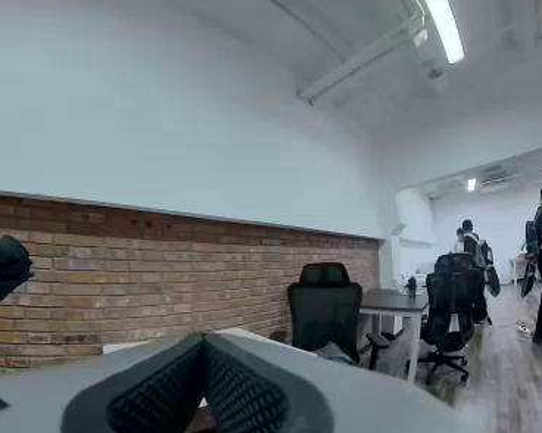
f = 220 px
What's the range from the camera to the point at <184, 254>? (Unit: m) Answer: 1.153
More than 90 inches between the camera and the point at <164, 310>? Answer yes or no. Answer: No
